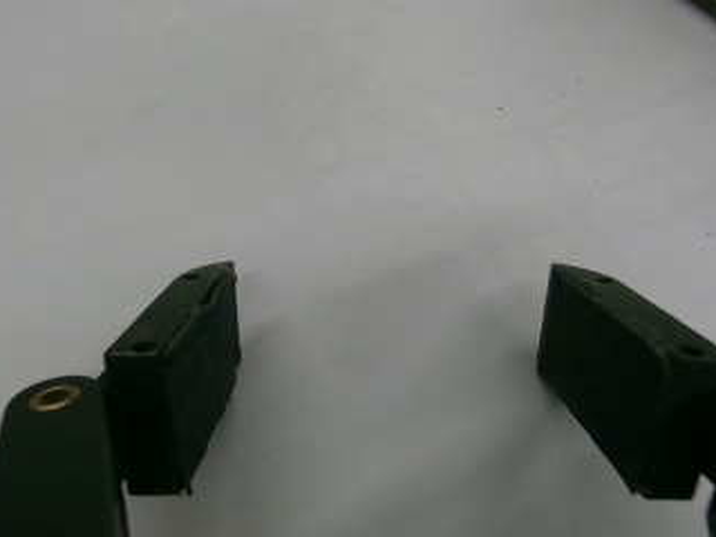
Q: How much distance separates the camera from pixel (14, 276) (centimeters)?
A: Pixel (14, 276) appears at a camera distance of 12.9 cm.
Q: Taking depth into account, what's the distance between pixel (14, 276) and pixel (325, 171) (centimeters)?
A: A straight line from pixel (14, 276) to pixel (325, 171) would be 10.8 cm long.
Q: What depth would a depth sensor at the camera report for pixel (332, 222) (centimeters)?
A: Pixel (332, 222) lies at roughly 17.0 cm from the camera.
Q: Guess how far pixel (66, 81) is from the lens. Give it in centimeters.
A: The depth at pixel (66, 81) is 17.9 cm.
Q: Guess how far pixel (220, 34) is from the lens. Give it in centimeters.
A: Along the camera's viewing axis, pixel (220, 34) is 23.6 cm out.
